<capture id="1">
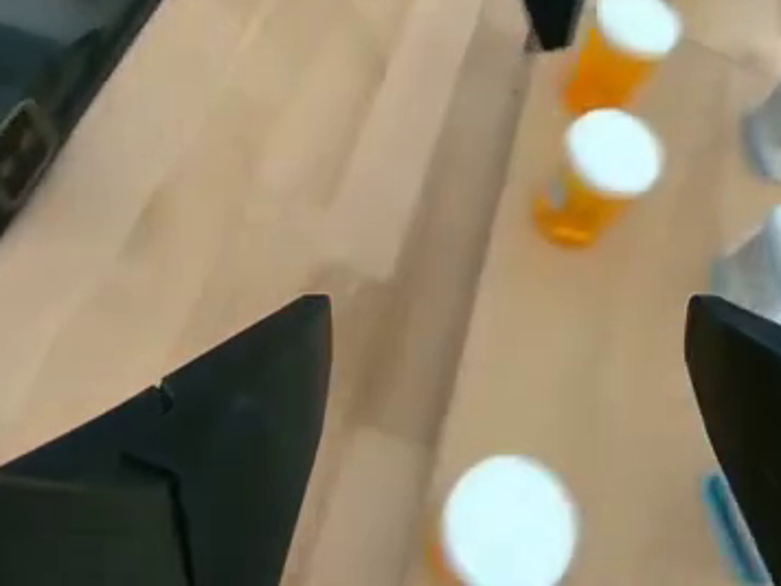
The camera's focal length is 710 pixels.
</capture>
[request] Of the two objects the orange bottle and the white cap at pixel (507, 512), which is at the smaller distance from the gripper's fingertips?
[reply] The white cap.
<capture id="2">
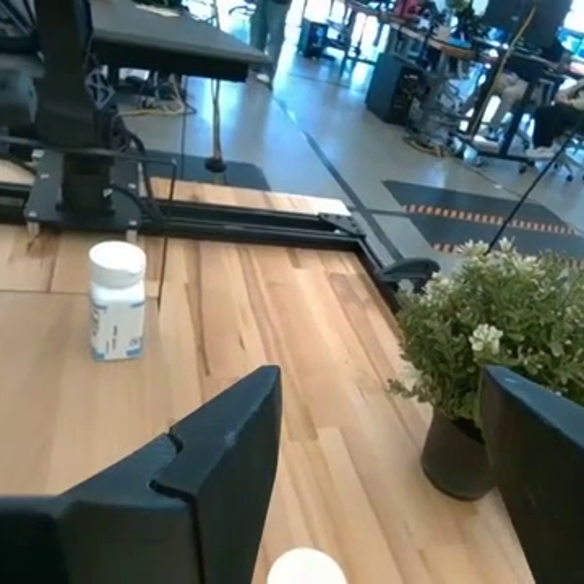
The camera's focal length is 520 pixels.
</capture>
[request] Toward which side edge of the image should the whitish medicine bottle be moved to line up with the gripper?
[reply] Right.
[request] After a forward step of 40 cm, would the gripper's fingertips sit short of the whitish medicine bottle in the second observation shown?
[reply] No.
